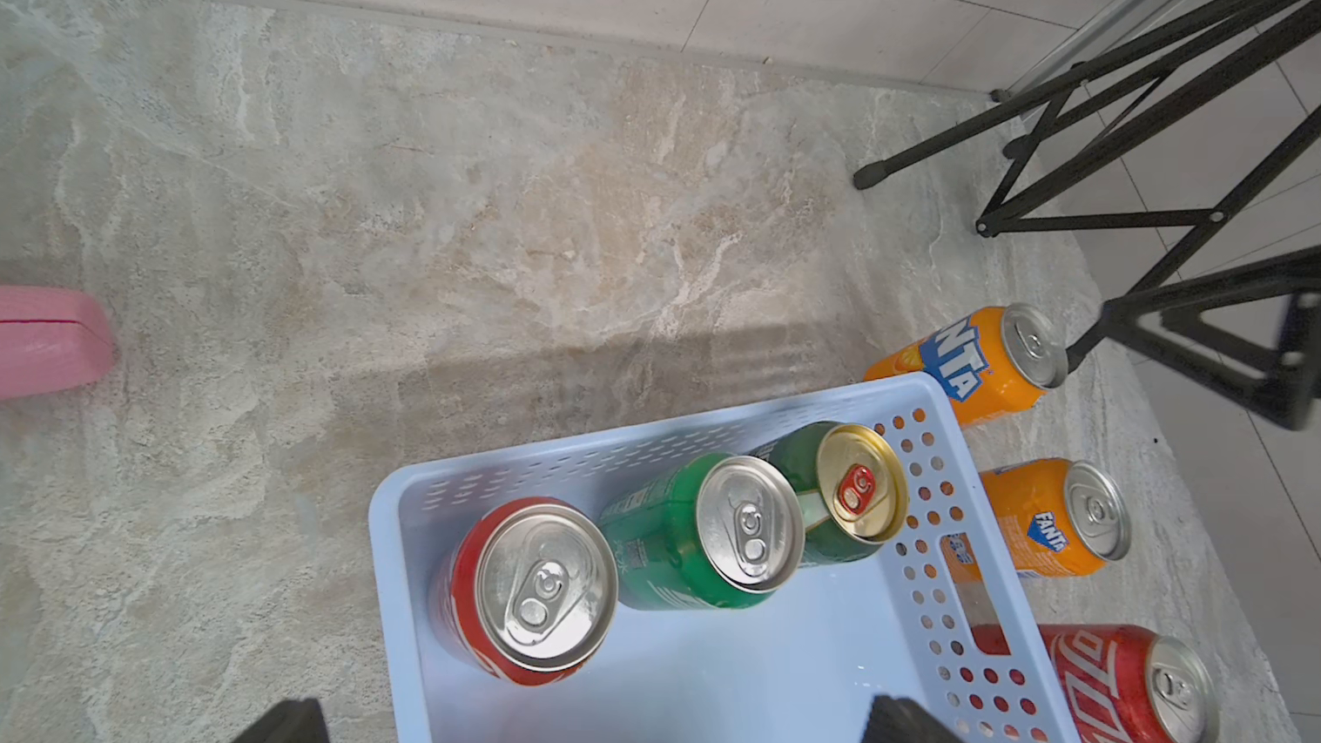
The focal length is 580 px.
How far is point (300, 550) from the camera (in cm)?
28.0
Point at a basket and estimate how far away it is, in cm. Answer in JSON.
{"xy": [712, 706], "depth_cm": 32.5}
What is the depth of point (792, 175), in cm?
48.5
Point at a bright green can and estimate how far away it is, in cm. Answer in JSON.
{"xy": [706, 532], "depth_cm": 23.5}
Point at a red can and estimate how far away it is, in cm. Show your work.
Pixel: (527, 580)
Endpoints: (464, 537), (595, 650)
Apparent span = √((595 − 464)² + (650 − 537)²) = 173 px
Physical span ≈ 5.9 cm
Distance from the camera = focal length × physical span / apparent span = 580 × 5.9 / 173 = 19.8 cm
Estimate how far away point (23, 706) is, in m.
0.23
